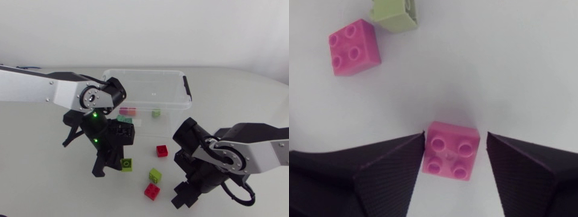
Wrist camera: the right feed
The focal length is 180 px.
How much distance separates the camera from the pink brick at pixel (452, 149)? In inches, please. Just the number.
4.2
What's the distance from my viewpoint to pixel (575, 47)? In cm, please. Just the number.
10.0
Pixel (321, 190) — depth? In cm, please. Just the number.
4.4
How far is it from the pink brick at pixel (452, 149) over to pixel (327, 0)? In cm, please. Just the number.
16.8
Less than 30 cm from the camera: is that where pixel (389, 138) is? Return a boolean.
True
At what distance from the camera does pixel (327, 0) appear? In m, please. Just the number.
0.128
